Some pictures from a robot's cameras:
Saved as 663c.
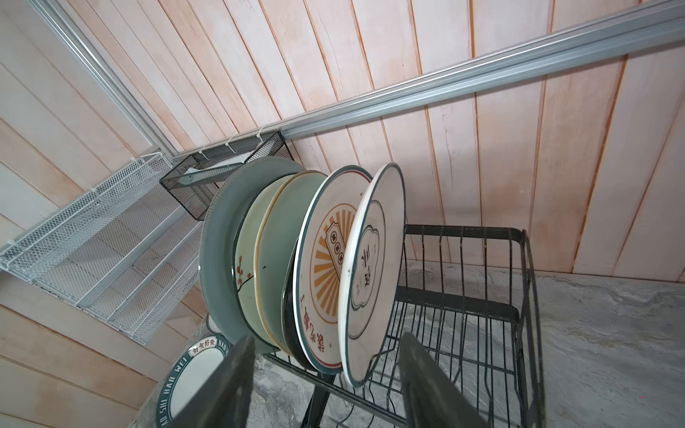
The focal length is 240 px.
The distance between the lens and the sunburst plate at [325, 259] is 23 centimeters.
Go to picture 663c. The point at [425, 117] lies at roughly 39 centimeters from the camera.
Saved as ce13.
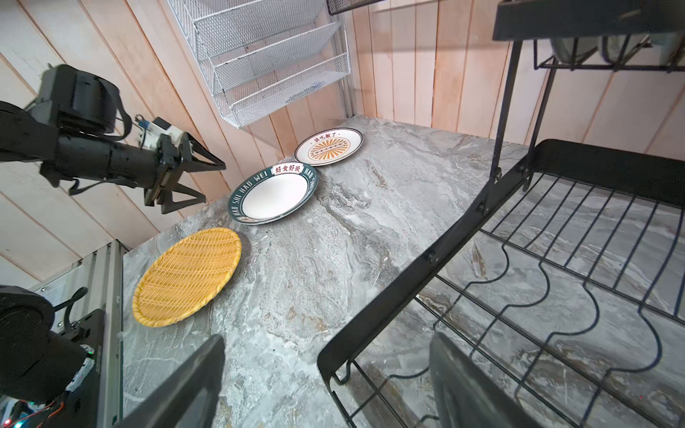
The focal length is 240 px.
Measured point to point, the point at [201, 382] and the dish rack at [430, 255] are 22 centimeters apart.
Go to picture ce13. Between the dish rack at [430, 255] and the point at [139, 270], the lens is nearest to the dish rack at [430, 255].
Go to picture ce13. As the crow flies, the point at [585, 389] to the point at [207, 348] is 29 centimeters.
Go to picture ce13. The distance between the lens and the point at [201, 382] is 8 centimeters.
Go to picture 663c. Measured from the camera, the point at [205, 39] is 46 centimeters away.
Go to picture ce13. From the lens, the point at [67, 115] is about 30 centimeters away.
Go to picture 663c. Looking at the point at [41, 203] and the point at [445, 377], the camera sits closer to the point at [445, 377].
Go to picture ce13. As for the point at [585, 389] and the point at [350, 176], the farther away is the point at [350, 176].
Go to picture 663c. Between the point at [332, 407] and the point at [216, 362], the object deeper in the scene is the point at [216, 362].
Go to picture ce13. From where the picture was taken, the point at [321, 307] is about 31 centimeters away.
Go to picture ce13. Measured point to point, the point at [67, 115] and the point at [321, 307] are 39 centimeters apart.
